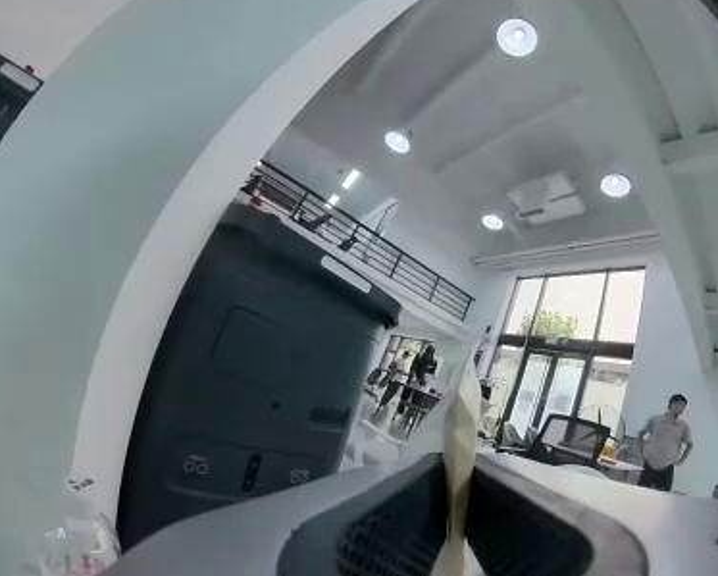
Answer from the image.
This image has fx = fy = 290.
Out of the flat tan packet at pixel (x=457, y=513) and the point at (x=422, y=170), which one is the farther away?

the point at (x=422, y=170)

